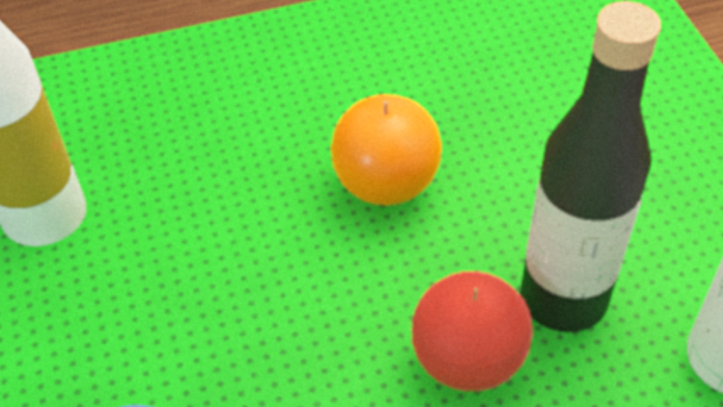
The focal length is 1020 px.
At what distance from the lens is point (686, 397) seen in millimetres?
624

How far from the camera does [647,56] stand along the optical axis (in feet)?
1.647

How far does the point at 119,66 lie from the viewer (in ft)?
2.732

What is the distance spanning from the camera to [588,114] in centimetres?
53.5

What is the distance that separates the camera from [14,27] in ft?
6.994

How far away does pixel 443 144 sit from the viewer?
2.521 feet

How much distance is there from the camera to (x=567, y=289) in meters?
0.622
